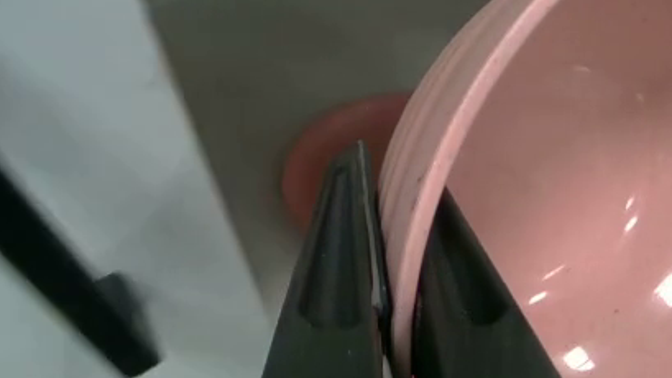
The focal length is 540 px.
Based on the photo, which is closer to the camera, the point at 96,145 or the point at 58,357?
the point at 96,145

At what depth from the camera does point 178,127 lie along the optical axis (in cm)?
14.6

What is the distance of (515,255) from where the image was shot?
14.9 cm

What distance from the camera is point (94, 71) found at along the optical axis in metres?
0.122

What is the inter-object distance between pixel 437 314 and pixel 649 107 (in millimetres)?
104

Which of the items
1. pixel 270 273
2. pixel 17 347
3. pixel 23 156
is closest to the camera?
pixel 23 156

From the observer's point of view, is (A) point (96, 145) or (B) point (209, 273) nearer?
(A) point (96, 145)

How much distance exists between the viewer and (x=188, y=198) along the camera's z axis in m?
0.164

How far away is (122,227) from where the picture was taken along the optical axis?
15.6 centimetres

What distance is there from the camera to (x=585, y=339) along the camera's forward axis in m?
0.151

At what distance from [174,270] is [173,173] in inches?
1.62

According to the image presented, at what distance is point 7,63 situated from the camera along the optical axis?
0.108 meters

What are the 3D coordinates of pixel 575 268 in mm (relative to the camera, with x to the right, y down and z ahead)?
(68, 23, 153)

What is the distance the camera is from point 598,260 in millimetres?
154

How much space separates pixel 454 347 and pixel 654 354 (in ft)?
0.360

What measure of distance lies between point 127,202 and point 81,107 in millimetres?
35

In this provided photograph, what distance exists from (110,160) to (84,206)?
0.015 metres

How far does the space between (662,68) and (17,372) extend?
20.5 centimetres

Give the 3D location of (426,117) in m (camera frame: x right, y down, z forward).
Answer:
(0.015, -0.012, 0.090)

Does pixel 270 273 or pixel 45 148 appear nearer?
pixel 45 148

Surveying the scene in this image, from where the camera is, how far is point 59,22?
0.363 feet

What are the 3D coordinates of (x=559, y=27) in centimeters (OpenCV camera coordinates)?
(5.1, -3.7, 12.2)

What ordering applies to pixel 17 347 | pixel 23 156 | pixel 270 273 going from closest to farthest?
pixel 23 156, pixel 17 347, pixel 270 273
